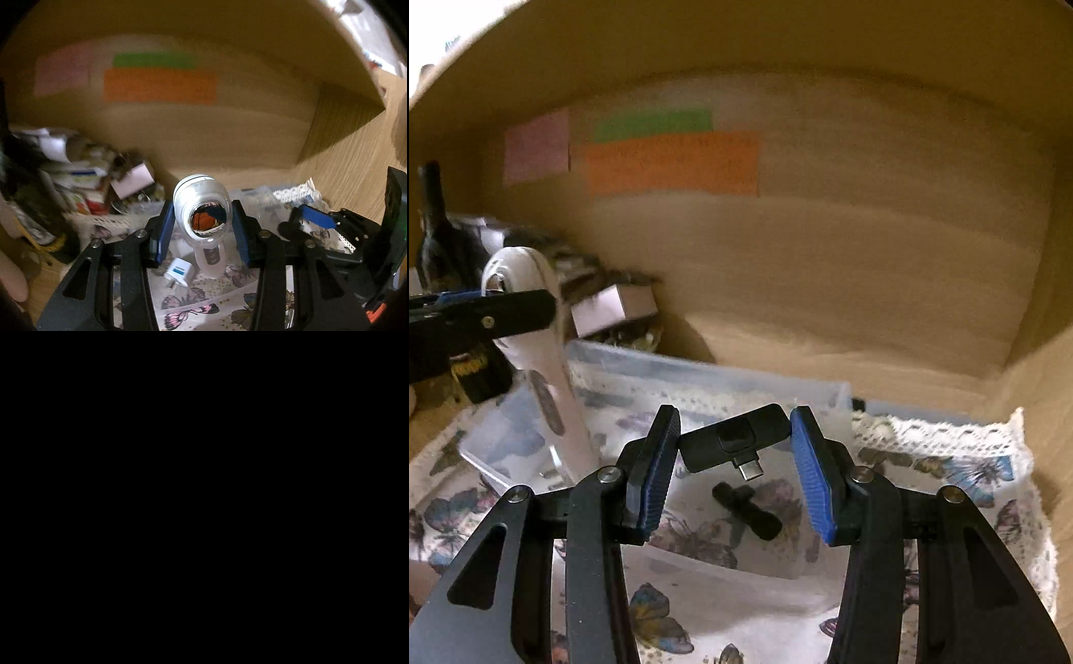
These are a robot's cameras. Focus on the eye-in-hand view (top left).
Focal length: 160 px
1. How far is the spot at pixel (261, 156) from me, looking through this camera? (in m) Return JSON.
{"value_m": 0.395}
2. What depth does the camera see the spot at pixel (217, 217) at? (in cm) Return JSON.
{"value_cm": 10.0}
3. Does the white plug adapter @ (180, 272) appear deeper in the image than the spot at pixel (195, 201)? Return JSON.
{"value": true}
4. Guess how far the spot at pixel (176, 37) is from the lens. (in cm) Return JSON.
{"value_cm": 19.7}
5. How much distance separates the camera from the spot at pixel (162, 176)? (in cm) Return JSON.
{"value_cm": 34.2}
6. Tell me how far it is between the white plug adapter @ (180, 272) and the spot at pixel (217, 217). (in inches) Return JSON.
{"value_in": 5.2}
